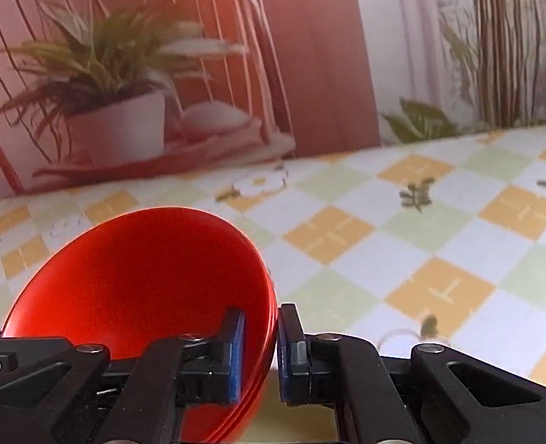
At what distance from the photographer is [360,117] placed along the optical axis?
1.960ft

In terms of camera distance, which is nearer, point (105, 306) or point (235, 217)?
point (105, 306)

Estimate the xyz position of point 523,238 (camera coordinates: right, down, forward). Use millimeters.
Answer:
(193, 14, 323)

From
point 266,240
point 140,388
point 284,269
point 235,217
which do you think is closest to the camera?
point 140,388

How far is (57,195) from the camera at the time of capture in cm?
57.2

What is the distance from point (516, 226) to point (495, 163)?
0.318 ft

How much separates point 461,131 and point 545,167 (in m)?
0.222

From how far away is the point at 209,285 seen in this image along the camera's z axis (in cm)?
17.4

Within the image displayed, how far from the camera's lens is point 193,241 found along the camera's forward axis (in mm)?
174

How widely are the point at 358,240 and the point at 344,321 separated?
0.084 m

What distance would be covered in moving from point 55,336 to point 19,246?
0.375 m

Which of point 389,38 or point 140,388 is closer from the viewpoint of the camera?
point 140,388

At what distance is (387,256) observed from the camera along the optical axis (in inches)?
13.71

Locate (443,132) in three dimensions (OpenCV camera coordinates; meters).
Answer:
(0.232, -0.120, 0.596)

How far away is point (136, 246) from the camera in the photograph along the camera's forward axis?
0.183m

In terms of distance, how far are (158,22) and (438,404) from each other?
54.0cm

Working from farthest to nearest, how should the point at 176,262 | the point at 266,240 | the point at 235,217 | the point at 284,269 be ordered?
the point at 235,217, the point at 266,240, the point at 284,269, the point at 176,262

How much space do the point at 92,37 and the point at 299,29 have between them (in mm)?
257

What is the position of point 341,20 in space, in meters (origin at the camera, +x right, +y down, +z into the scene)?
(0.084, -0.241, 0.520)

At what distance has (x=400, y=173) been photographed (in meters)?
0.432

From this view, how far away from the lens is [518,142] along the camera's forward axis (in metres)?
0.427

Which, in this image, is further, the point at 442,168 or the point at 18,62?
the point at 18,62

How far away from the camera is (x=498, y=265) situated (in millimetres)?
310
